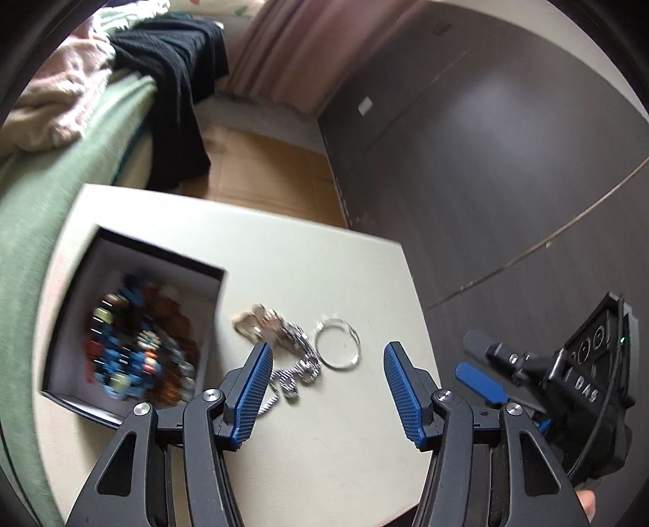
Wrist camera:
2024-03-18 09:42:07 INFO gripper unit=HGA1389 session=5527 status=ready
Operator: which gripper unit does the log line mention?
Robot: unit HGA1389
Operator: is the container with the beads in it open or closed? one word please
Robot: open
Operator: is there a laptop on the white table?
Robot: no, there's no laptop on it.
Operator: Which one is farther, camera-wise: the surface at x=239, y=172 or the surface at x=132, y=296?
Robot: surface at x=239, y=172
Operator: Tell me how far into the scene the surface at x=328, y=360 sits, measured from the camera. Use inches.
Robot: 8.9
Operator: Please tell me the depth of the surface at x=123, y=370 as seen from the camera. Use inches.
Robot: 4.0
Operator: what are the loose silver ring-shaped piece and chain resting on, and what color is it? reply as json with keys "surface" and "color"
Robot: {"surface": "table", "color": "white"}
Operator: farther from camera: the surface at x=256, y=95 or the black jewelry box @ x=134, y=328?
Robot: surface at x=256, y=95
